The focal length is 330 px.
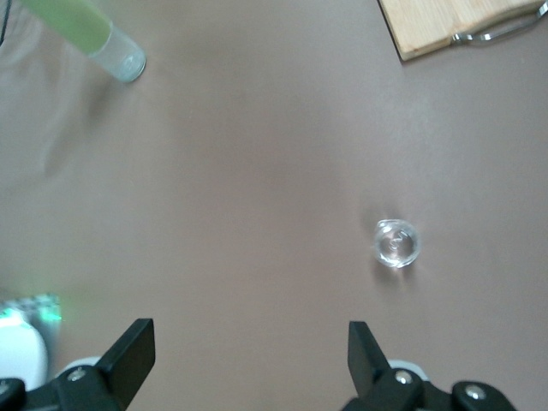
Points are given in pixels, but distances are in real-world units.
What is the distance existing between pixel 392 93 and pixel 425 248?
0.206 metres

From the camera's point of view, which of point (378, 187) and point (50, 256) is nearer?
point (378, 187)

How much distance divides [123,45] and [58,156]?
0.837 ft

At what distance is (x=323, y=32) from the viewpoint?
49.5cm

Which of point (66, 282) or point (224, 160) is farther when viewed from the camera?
point (66, 282)

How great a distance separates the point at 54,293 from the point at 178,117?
14.82 inches

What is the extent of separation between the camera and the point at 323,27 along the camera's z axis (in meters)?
0.496

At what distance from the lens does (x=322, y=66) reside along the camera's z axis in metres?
0.483

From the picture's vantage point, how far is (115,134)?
0.605m

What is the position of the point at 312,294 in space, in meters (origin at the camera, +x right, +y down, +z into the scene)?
(0.045, 0.110, 0.416)

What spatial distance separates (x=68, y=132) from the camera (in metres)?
0.652

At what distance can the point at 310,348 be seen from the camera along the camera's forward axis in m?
0.403

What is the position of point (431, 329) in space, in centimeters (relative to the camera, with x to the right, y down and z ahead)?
(17.1, 13.4, 36.2)

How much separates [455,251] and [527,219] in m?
0.078

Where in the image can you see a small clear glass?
(396,242)

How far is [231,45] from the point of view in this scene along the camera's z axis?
1.814 ft

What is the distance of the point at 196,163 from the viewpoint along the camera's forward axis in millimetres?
526

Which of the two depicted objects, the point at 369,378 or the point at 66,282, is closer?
the point at 369,378
